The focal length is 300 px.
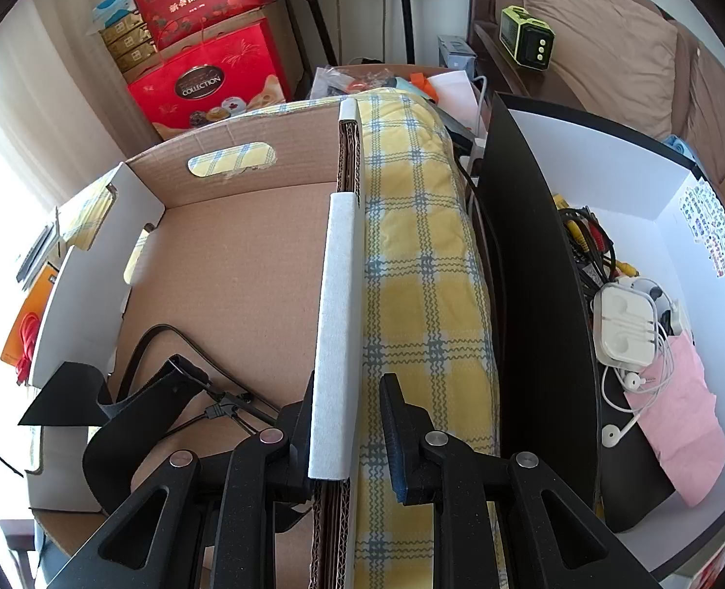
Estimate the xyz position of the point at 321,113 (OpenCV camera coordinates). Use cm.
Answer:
(-2.2, -10.2, 14.6)

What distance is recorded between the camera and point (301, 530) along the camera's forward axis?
0.333ft

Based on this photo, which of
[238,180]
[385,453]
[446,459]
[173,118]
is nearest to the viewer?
[446,459]

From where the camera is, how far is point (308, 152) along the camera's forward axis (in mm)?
171

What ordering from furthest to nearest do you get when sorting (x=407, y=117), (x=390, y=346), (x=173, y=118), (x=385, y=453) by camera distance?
(x=173, y=118)
(x=407, y=117)
(x=390, y=346)
(x=385, y=453)

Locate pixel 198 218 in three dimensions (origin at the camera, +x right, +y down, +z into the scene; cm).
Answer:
(-12.1, -5.8, 19.4)

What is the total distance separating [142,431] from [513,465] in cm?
13.8

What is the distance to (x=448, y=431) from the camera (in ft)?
0.393

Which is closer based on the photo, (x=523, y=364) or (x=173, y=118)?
(x=523, y=364)

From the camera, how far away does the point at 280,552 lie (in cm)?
9.6

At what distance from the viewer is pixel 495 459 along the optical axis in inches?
2.81

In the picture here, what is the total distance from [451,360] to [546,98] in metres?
0.384

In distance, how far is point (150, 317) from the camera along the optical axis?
0.161m

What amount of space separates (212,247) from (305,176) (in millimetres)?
78

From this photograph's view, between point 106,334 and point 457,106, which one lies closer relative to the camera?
point 106,334

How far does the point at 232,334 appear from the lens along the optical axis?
150mm

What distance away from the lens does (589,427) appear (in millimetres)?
81

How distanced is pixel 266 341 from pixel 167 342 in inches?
2.67

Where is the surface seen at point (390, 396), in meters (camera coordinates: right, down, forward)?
(0.010, 0.035, 0.100)

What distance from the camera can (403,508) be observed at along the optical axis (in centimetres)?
10.6

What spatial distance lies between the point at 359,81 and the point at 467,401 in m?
0.656

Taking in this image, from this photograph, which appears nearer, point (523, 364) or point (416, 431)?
point (416, 431)

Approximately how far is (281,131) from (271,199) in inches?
1.95
